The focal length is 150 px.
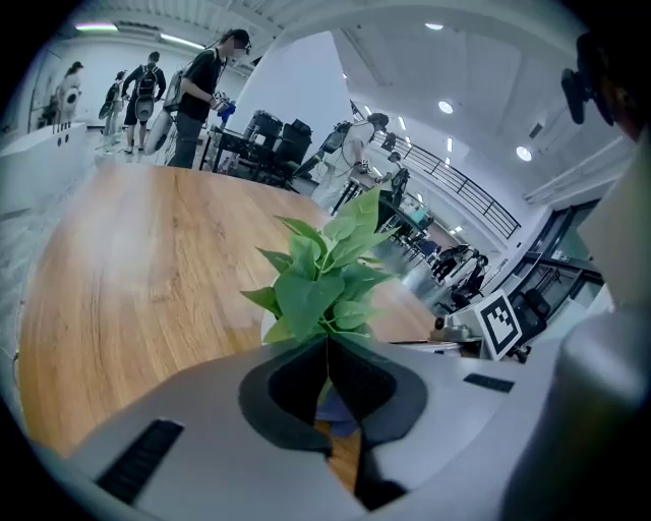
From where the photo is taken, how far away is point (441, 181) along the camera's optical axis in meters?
4.865

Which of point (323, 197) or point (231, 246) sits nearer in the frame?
point (231, 246)

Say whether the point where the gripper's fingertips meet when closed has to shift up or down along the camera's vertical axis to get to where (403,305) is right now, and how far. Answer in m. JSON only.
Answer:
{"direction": "down", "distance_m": 0.109}

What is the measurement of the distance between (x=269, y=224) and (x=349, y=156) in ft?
4.930

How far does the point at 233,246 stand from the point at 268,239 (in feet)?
0.331

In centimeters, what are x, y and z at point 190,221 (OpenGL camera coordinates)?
(-29.7, 8.5, -26.9)

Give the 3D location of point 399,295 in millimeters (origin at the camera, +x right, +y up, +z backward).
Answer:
(279, -136, -541)

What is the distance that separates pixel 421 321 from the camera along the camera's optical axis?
479mm

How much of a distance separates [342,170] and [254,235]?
156.0 cm

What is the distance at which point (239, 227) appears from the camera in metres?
0.350

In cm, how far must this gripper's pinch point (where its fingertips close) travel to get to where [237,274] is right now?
21.9

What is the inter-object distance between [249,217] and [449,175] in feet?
24.076

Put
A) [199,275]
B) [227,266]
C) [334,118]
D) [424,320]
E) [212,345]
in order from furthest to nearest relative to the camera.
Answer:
[334,118] > [424,320] > [227,266] > [199,275] > [212,345]

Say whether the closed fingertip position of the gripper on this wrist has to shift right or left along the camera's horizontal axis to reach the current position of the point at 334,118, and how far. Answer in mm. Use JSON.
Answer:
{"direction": "right", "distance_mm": 230}

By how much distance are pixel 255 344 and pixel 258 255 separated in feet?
0.620

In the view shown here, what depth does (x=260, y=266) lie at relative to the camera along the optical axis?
299mm

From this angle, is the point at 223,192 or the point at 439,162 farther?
the point at 439,162

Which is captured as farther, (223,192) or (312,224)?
(312,224)

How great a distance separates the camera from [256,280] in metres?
0.267

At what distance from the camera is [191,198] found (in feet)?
1.053

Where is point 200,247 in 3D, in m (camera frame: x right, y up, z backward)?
(-0.234, 0.022, -0.241)

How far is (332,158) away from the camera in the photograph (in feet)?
4.963

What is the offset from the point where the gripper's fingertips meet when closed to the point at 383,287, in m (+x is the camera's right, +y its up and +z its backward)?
(0.202, -0.047, -0.416)

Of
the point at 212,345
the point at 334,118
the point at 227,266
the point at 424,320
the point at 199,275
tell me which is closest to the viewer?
the point at 212,345

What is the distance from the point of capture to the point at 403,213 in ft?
3.711

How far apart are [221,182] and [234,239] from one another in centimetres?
35.0

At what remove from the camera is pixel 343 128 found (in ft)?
4.395
